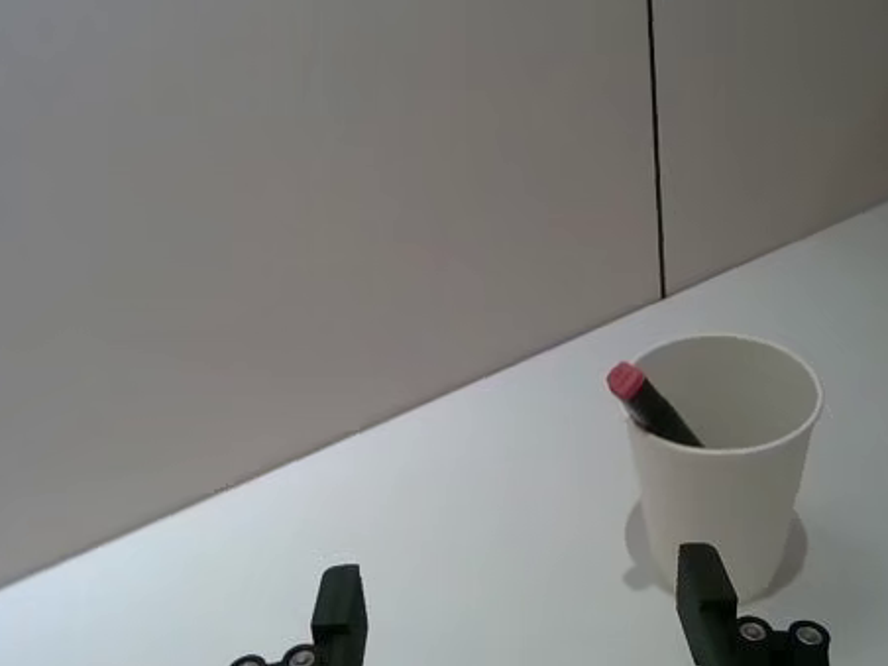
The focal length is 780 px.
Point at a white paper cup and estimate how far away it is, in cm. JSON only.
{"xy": [745, 393], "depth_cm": 37.8}
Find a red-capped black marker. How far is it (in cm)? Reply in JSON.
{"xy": [649, 405], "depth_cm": 31.5}
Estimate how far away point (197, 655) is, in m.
0.392
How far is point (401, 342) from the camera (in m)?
0.532
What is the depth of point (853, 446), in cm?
45.2
